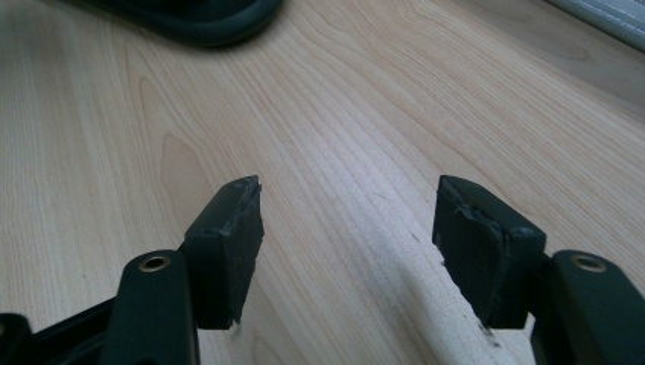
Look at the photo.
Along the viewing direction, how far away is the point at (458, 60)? 0.193m
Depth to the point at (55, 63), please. 0.245m
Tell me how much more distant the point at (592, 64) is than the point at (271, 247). 0.024m
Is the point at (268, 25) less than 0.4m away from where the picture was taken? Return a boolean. True
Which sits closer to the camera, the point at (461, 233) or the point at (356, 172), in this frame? The point at (461, 233)
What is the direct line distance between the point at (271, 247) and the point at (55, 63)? 0.231m
